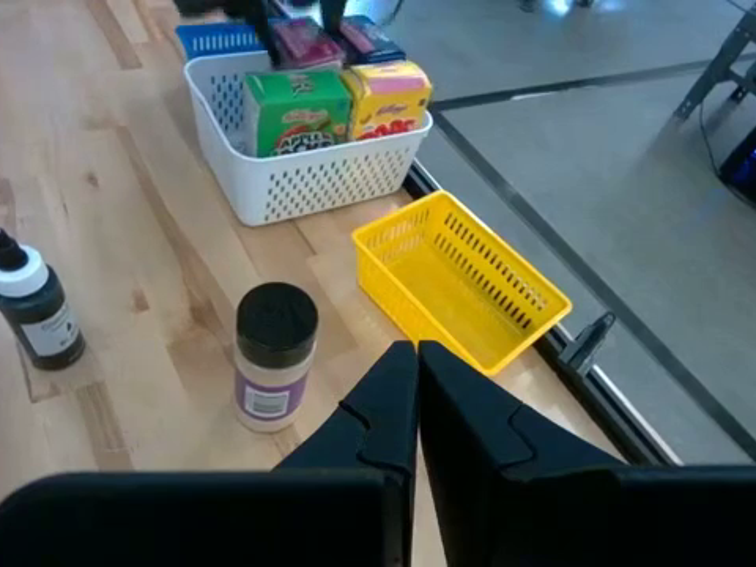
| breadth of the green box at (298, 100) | 8 centimeters |
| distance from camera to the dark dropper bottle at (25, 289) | 28 centimeters |
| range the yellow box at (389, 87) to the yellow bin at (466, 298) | 19 centimeters |
